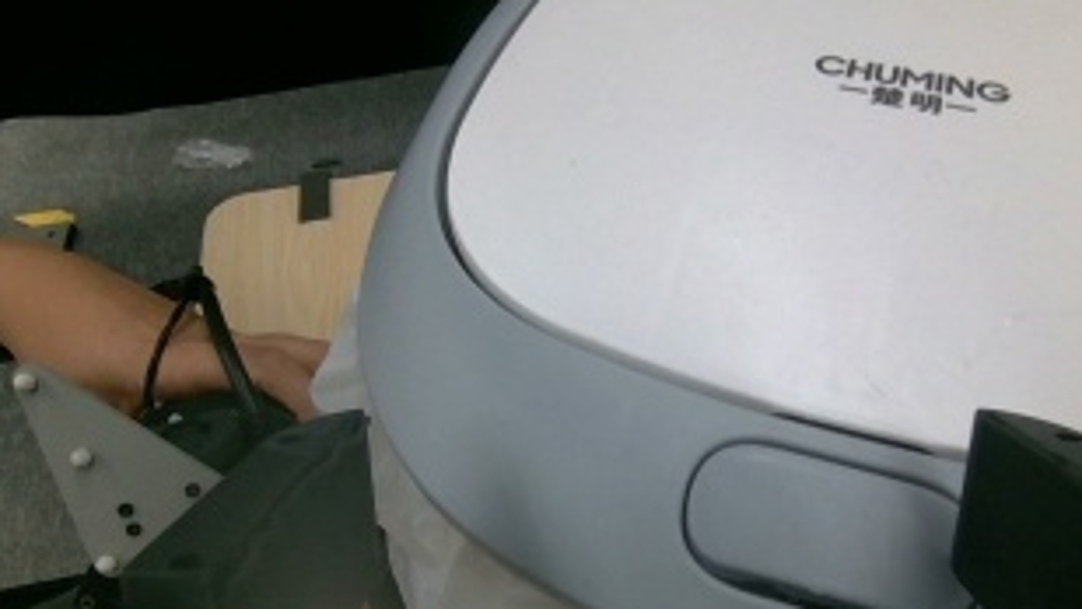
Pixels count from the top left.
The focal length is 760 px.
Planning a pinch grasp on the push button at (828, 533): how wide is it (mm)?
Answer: 21 mm
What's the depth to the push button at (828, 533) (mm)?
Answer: 104 mm
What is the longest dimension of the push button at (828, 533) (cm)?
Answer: 3.7 cm
